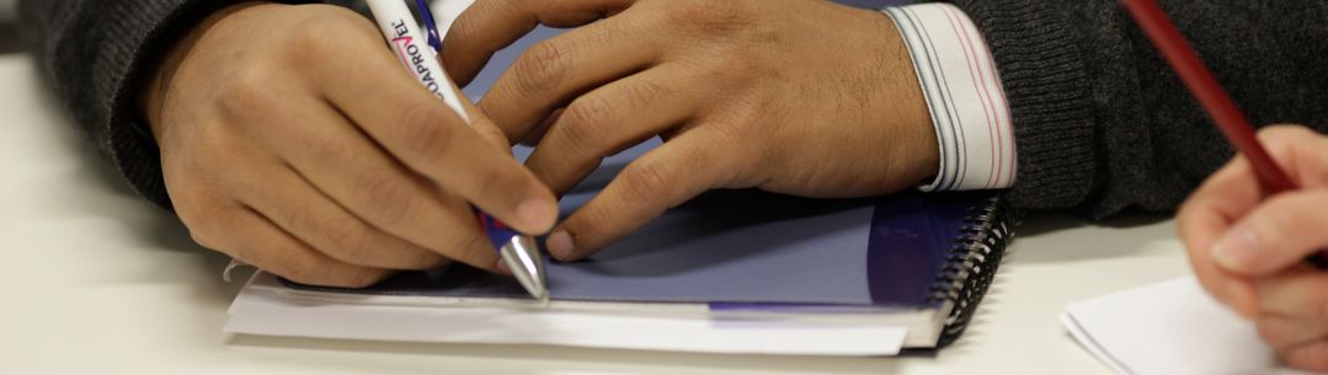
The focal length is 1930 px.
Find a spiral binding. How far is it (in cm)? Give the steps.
Pixel: (972, 264)
Endpoints: (938, 347), (1001, 199)
Apparent span = √((1001 - 938)² + (347 - 199)²) = 161 px
Real span ≈ 4.6 cm
Distance from the camera = focal length × real span / apparent span = 1930 × 4.6 / 161 = 55.1 cm
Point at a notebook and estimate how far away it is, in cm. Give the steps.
Pixel: (734, 268)
Endpoints: (239, 300), (1004, 246)
Apparent span = √((1004 - 239)² + (300 - 246)²) = 767 px
Real span ≈ 21.6 cm
Distance from the camera = focal length × real span / apparent span = 1930 × 21.6 / 767 = 54.4 cm
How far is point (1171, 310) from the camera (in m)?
0.519
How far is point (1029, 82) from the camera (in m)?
0.572
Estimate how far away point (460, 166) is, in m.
0.509
